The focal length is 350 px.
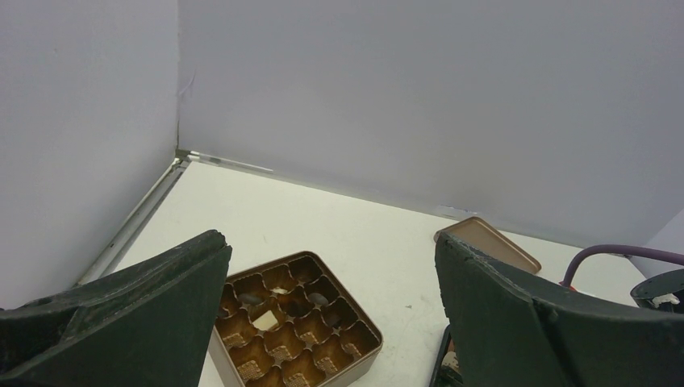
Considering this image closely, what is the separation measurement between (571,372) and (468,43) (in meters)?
0.693

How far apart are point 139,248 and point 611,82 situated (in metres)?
0.906

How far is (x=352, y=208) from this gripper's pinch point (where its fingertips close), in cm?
60.9

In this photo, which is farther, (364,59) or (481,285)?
(364,59)

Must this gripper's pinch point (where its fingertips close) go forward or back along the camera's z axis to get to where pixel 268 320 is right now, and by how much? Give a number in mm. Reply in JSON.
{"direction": "forward", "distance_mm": 308}

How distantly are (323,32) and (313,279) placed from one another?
439 millimetres

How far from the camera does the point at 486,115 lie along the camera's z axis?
721 mm

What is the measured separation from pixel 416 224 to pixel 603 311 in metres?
0.718

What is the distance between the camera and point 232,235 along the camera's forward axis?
604mm

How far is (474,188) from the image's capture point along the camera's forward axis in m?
0.822

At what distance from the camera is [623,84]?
0.681 meters

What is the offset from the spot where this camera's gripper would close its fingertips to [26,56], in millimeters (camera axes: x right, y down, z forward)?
(-291, -151, 176)

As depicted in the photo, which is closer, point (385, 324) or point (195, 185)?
point (385, 324)

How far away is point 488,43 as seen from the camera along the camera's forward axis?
2.108 feet

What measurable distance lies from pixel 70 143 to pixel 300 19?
16.35 inches

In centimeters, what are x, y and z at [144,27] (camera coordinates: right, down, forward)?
(-29.1, -25.5, 51.5)

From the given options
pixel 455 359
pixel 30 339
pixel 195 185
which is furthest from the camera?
pixel 195 185

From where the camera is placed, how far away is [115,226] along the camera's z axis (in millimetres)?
567

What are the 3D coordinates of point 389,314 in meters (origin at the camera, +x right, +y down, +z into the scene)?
(0.078, 0.184, 0.554)

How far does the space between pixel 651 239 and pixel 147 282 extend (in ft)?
3.899

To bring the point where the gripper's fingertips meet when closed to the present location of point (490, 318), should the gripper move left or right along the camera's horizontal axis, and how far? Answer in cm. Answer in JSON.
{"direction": "right", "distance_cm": 4.5}

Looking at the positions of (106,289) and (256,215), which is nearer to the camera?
(106,289)

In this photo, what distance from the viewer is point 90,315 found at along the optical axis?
0.069 metres

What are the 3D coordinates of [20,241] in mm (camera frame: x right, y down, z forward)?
(-343, 47, 371)

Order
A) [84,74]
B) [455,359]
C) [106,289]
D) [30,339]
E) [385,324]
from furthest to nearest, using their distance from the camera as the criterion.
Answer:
[385,324] > [455,359] > [84,74] > [106,289] > [30,339]

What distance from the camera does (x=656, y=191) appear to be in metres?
0.818

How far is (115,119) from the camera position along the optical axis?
49.8 centimetres
